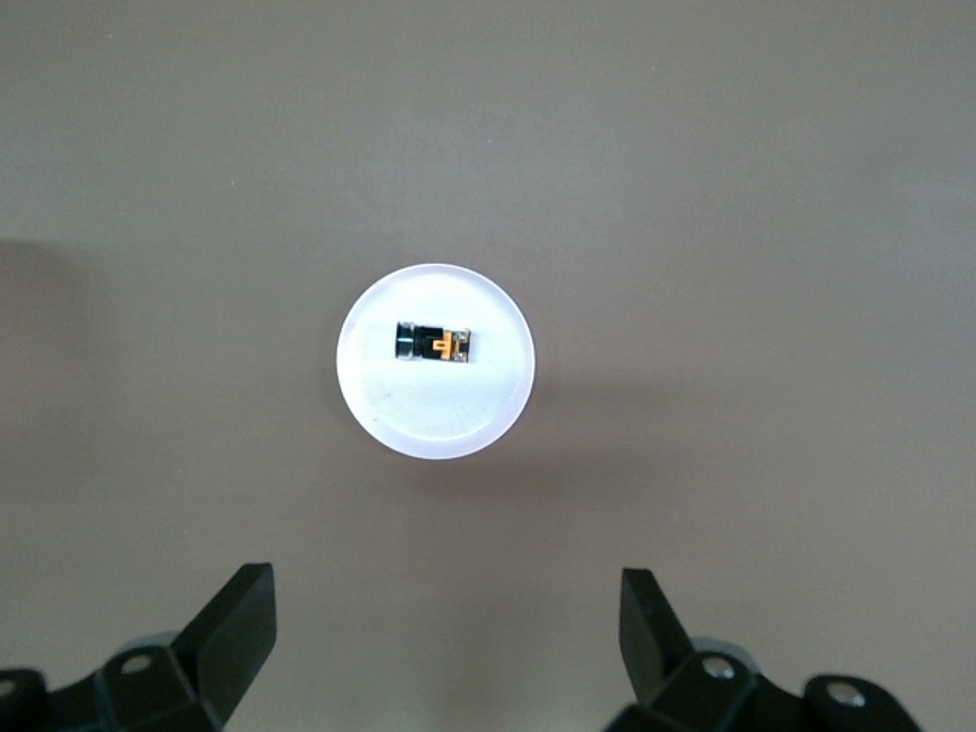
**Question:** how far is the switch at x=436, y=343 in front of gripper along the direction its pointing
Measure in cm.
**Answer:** Roughly 39.7 centimetres

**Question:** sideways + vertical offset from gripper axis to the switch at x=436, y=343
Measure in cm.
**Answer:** Left: 3.7 centimetres; up: 3.7 centimetres

